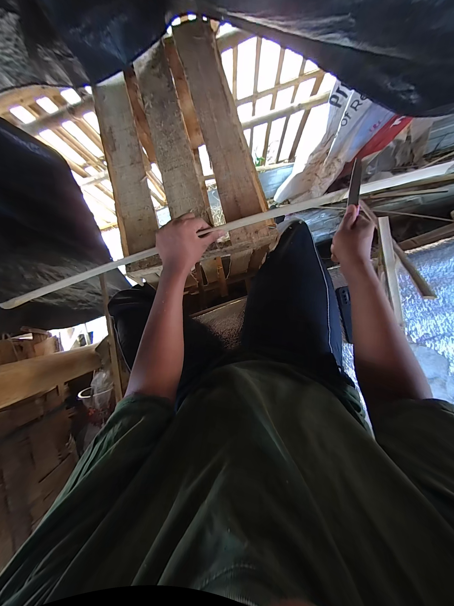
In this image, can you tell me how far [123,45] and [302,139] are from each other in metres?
0.966

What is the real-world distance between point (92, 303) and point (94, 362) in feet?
0.856

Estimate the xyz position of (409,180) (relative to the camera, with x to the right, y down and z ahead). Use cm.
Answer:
(38.9, -26.2, 42.7)

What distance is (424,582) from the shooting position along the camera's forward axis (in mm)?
125

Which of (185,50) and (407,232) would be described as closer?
(185,50)

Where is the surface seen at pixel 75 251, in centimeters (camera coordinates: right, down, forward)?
(-62.4, -21.4, 82.7)

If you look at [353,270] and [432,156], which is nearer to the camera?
[353,270]

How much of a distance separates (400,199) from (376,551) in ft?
4.380

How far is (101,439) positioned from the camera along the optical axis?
0.283 metres

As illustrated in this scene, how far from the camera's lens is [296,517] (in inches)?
6.28

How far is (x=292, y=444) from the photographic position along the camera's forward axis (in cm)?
22.2

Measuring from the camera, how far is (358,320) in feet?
1.205

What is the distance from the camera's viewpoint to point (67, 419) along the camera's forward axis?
1.904 ft

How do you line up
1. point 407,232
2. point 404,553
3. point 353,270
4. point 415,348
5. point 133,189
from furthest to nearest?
1. point 407,232
2. point 415,348
3. point 133,189
4. point 353,270
5. point 404,553

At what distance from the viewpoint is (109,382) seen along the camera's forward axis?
0.631m

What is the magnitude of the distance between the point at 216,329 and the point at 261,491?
44.2 cm

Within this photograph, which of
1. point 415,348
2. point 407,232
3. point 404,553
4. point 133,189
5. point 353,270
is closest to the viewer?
point 404,553

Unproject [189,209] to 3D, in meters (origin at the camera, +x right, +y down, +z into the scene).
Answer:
(-0.085, -0.214, 0.460)

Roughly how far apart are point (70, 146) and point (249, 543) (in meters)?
1.218

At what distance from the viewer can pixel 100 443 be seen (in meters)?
0.280

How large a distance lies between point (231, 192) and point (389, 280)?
1.548ft

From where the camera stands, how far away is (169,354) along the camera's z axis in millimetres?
382

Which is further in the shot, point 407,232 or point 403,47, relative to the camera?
point 407,232
